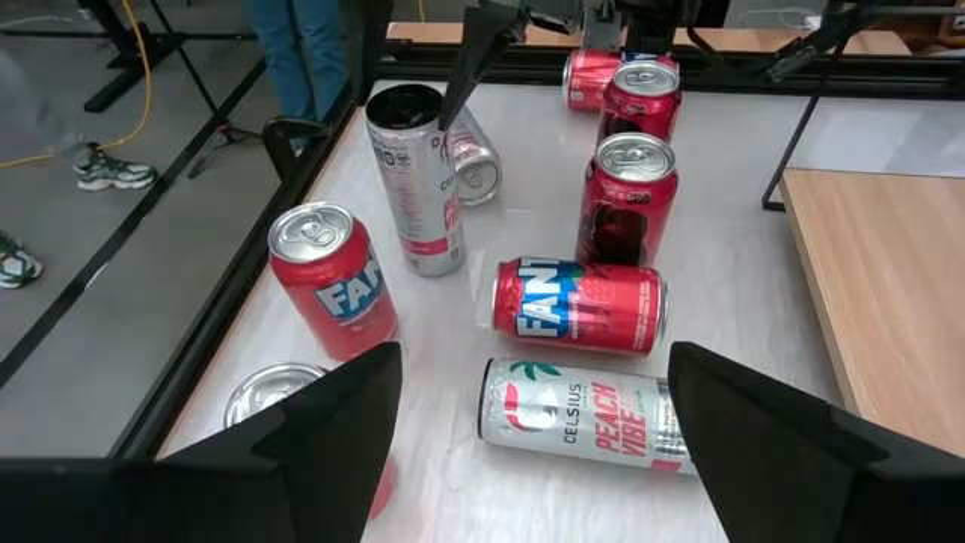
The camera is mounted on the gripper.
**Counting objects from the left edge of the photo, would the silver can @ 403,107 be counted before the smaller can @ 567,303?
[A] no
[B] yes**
[B] yes

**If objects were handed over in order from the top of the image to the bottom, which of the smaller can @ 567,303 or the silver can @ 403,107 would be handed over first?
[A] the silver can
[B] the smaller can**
[A] the silver can

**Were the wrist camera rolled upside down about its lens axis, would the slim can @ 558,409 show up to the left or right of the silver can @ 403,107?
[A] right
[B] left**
[B] left

